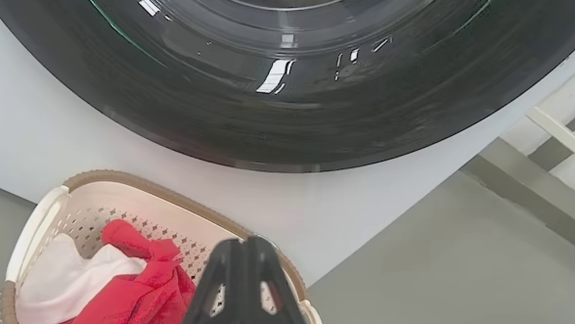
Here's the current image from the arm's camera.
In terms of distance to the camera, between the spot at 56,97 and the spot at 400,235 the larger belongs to the spot at 400,235.
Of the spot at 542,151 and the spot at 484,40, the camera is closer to the spot at 484,40.
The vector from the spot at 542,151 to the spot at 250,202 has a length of 1403 millimetres.
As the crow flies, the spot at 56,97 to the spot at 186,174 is 152 millimetres.
